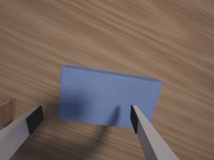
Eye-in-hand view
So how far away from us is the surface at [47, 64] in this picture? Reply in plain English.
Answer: The distance between the lens and the surface at [47, 64] is 16.8 cm.
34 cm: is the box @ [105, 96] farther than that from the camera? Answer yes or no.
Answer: No
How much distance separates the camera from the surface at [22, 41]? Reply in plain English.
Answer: The distance between the lens and the surface at [22, 41] is 15.9 cm.
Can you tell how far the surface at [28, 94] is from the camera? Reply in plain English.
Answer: The distance between the lens and the surface at [28, 94] is 18.1 cm.
